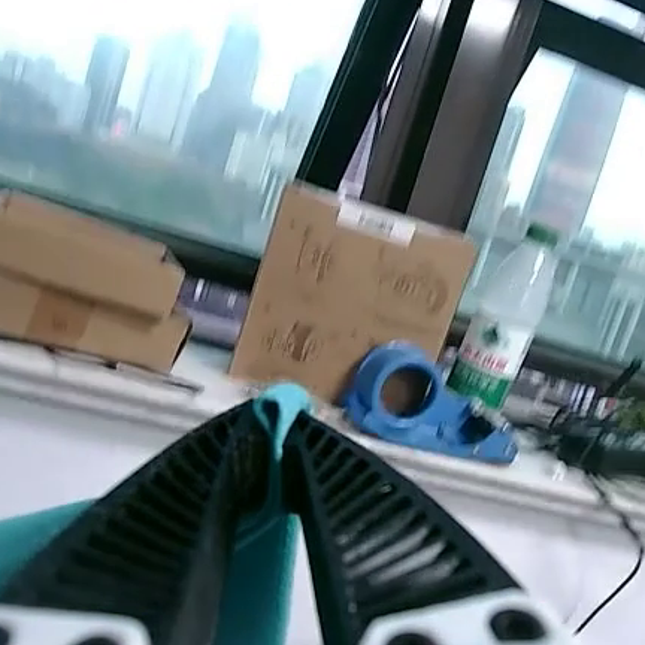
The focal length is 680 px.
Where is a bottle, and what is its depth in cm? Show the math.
Pixel: (497, 350)
Edges: (481, 304), (536, 327)
Span in pixels = √((536 − 481)² + (327 − 304)²) = 60 px
Physical span ≈ 5.8 cm
Depth = focal length × physical span ÷ span in pixels = 680 × 5.8 ÷ 60 = 65.7 cm
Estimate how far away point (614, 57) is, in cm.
84.4
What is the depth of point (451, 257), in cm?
62.9
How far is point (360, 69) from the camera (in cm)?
76.1
